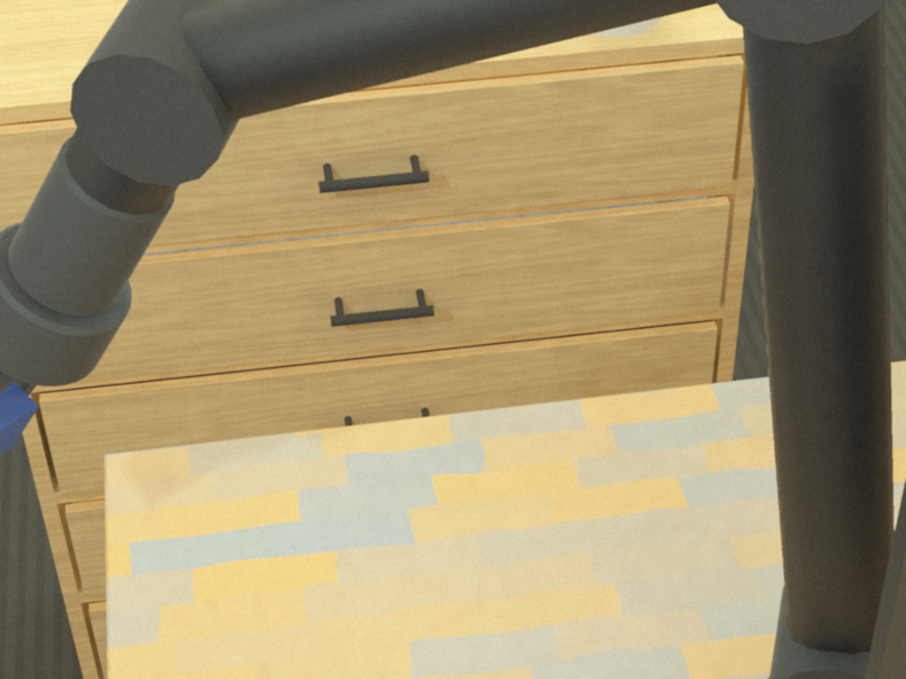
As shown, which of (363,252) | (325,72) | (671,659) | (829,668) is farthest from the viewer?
(363,252)

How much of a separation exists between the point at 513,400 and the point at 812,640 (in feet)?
3.32

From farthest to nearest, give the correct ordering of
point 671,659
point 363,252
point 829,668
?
point 363,252 > point 671,659 > point 829,668

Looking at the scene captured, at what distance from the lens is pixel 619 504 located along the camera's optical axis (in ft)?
4.12

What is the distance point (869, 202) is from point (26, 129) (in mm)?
1046

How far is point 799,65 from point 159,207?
338mm

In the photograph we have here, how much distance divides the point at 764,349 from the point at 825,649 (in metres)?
1.69

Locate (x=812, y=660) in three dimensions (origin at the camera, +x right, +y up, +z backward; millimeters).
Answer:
(188, -168, -994)

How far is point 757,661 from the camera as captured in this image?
1.16 metres

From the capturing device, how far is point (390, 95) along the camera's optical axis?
1.71 metres

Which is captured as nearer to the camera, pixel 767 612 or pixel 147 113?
pixel 147 113

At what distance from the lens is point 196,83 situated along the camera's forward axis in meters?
0.85

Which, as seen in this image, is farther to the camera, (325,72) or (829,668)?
(829,668)

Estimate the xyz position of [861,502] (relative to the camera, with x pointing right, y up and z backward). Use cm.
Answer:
(19.8, -7.9, -92.1)

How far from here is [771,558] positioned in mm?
1219

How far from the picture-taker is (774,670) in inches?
40.07

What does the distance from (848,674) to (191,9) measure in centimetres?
47.2

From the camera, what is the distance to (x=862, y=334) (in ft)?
2.80

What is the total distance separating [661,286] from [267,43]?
1.11 meters

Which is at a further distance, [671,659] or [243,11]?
[671,659]

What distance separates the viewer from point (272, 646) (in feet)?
3.86

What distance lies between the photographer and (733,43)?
5.708ft

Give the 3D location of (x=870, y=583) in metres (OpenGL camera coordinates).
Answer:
(0.211, -0.123, -0.961)
